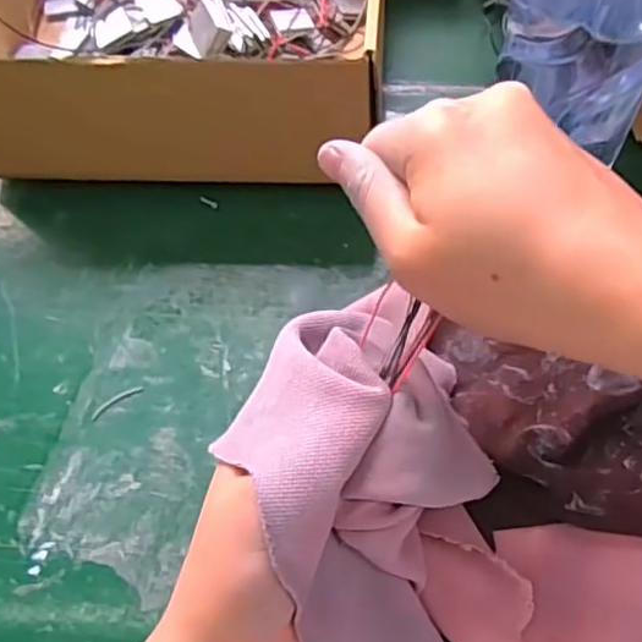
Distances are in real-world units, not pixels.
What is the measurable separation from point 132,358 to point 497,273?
0.205 m

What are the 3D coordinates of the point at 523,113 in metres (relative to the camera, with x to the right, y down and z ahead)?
(0.059, -0.059, 0.208)

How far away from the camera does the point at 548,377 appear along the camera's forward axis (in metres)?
0.310

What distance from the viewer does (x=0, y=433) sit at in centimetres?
33.0

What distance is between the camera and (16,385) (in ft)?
1.118

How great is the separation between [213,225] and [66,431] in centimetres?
12.5

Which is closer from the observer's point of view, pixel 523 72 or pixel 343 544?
pixel 343 544

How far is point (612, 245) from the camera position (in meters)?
0.189

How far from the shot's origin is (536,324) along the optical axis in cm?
19.5

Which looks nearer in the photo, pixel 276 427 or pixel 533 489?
pixel 276 427

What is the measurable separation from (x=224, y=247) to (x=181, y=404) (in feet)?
0.276

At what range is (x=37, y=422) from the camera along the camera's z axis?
331mm

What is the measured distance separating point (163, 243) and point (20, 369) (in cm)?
9.3

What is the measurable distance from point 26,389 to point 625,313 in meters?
0.273

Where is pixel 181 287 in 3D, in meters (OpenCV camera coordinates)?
(-0.068, -0.014, 0.356)

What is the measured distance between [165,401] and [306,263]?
9.7cm

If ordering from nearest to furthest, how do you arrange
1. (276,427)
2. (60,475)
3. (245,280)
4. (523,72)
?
(276,427)
(523,72)
(60,475)
(245,280)

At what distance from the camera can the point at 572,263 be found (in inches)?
7.44

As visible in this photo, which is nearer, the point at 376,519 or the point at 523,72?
the point at 376,519

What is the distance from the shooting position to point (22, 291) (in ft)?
1.194

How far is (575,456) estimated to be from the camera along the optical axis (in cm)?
29.1

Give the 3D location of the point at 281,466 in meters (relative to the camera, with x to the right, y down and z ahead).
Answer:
(-0.012, 0.045, 0.209)

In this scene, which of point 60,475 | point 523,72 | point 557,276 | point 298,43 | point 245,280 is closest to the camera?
point 557,276
